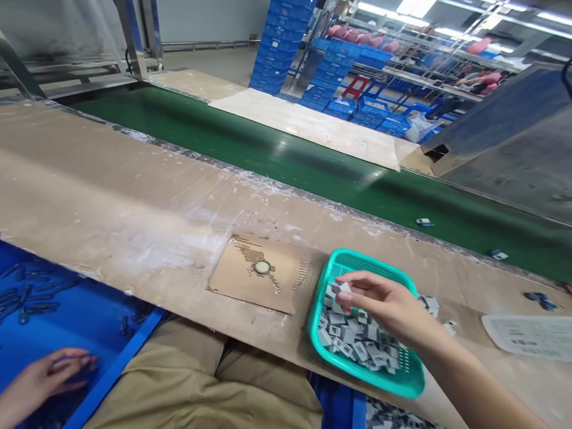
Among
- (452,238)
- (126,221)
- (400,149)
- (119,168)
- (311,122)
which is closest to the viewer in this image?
(126,221)

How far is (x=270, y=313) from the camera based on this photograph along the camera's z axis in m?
0.303

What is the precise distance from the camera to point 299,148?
697 millimetres

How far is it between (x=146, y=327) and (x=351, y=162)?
83.8 centimetres

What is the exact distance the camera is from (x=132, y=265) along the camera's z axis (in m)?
0.257

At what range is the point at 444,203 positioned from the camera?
0.762m

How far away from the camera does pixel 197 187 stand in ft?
1.333

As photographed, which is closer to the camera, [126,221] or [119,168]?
[126,221]

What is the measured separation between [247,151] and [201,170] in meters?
0.190

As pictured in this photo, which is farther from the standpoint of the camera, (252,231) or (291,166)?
(291,166)

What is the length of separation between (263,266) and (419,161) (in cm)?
100.1

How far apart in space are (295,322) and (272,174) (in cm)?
44.1

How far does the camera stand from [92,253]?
244 millimetres

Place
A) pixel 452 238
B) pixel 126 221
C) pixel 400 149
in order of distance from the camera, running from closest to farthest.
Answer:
pixel 126 221, pixel 452 238, pixel 400 149

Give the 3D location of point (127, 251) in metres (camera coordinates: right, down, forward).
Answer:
(-0.265, 0.083, 0.266)

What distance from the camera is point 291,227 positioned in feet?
1.441

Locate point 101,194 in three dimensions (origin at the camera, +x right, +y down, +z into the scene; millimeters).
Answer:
(-363, -53, 301)

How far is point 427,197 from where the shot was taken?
750mm

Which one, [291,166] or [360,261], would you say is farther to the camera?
[291,166]

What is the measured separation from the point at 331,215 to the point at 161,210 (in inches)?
15.67

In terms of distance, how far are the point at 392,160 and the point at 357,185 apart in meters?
0.356

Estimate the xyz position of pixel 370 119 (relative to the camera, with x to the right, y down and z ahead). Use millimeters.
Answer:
(1145, -1793, 3054)

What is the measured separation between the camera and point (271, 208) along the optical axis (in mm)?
452
